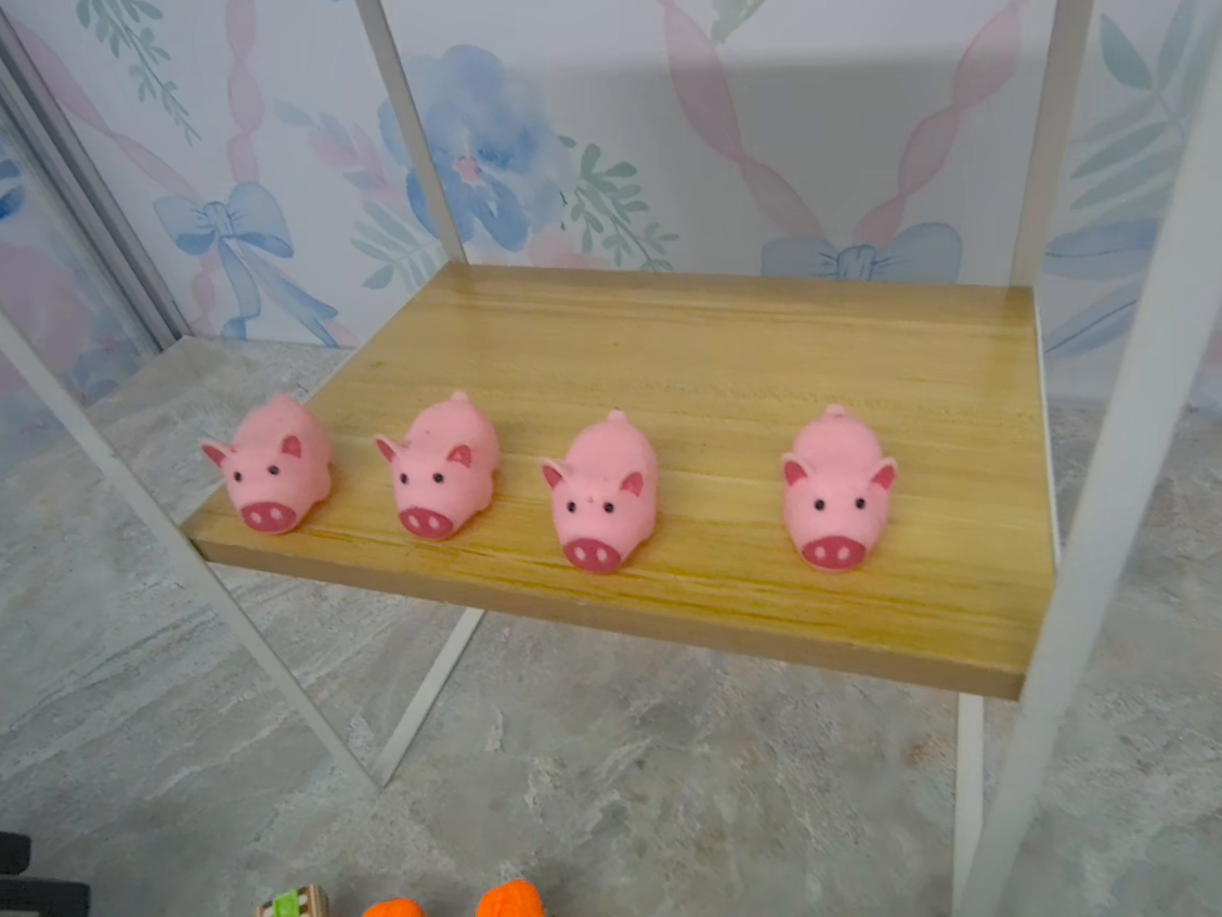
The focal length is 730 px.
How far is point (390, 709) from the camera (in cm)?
40.1
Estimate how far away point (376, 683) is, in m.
0.414
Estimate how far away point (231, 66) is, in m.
0.564
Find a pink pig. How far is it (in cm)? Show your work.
Position in the image: (443, 461)
Edge pixels: (395, 496), (498, 437)
Span in the image = √((498 - 395)² + (496 - 437)²) = 119 px
Physical span ≈ 3.7 cm
Distance from the camera = focal length × physical span / span in the image = 730 × 3.7 / 119 = 22.7 cm
